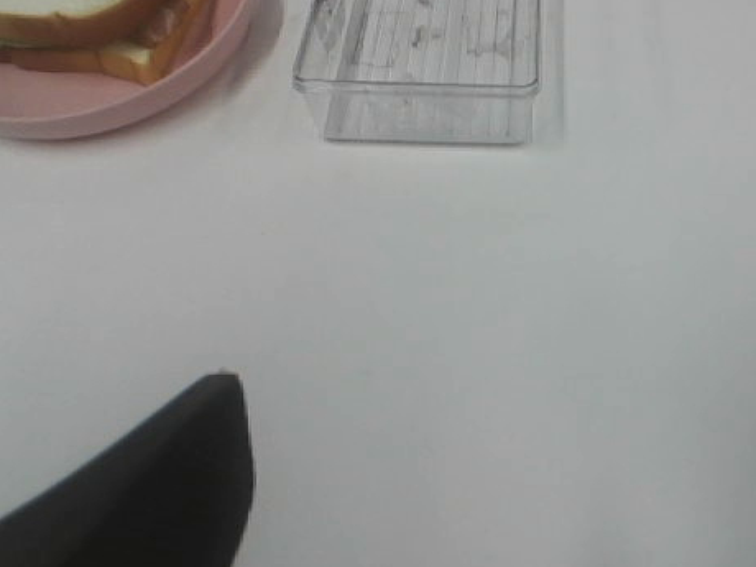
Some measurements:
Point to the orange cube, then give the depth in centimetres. I can't spot any orange cube.
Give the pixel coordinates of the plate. 129,87
